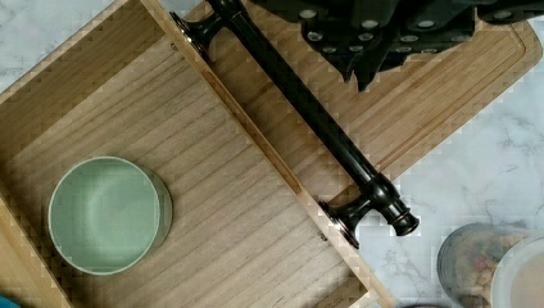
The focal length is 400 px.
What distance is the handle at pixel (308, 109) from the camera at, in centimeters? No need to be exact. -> 37
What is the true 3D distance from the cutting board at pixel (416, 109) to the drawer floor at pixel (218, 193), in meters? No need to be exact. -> 0.23
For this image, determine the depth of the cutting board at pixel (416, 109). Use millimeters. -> 434
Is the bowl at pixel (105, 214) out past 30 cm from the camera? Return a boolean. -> True
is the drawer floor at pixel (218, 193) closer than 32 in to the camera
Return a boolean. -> True
